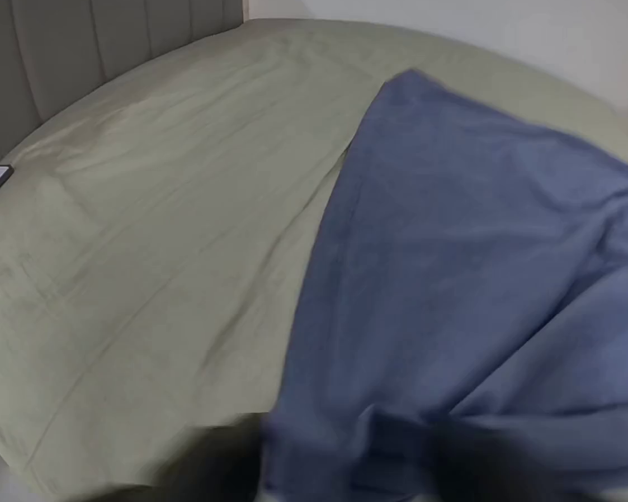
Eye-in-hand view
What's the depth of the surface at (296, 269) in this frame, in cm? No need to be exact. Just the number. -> 18
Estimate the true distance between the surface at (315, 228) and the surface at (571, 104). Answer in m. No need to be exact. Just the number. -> 0.72
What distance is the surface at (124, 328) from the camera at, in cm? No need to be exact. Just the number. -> 16
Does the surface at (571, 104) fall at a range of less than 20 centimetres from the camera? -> No
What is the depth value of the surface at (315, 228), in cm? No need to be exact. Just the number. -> 21
